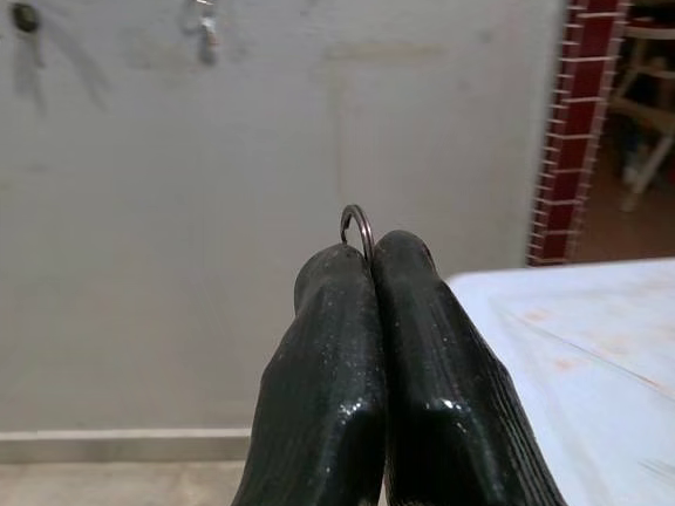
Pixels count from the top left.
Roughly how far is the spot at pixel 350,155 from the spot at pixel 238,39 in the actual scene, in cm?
About 21.8 cm apart.
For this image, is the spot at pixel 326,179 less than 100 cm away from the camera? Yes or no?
yes
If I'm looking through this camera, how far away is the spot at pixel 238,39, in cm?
Approximately 62.0 cm.
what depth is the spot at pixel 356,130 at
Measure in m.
Looks like 0.673 m.
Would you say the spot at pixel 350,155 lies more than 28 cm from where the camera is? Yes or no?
yes
